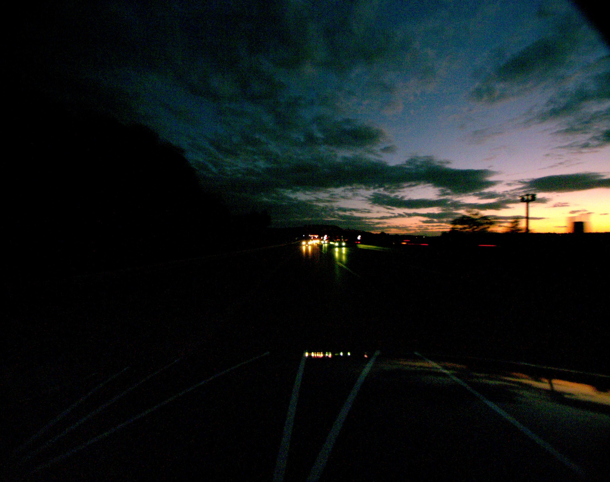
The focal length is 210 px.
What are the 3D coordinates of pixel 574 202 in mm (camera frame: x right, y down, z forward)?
(6068, -926, 4838)

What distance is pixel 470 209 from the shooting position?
4447 centimetres

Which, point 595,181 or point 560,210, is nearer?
point 595,181

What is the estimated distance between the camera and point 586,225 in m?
4.68

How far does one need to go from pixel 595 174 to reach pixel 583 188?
1.10 feet

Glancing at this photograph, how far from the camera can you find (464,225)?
47.3m

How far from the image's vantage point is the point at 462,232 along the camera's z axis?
46.0 meters

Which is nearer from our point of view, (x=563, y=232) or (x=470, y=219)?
(x=563, y=232)

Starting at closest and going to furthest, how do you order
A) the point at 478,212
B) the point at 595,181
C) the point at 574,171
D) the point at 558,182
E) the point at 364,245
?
1. the point at 595,181
2. the point at 574,171
3. the point at 558,182
4. the point at 364,245
5. the point at 478,212

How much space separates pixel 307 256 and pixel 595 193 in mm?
18781

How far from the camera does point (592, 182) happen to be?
4.52 meters

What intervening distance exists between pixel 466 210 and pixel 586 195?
4820cm

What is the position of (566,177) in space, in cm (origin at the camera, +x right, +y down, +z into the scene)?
(605, -153, 499)

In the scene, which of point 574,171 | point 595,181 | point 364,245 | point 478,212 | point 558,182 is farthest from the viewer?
point 478,212

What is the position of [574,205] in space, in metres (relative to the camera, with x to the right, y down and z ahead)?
(6.08, -0.87, 4.85)

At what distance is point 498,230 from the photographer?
45.1ft

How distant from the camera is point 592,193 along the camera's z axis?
454 centimetres

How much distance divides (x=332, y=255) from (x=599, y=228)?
1801 cm

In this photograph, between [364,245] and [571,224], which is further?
[364,245]

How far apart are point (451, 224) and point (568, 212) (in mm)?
52263

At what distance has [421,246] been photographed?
21.8 m

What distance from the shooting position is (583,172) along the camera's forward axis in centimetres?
469

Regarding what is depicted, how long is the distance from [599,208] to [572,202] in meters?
0.47
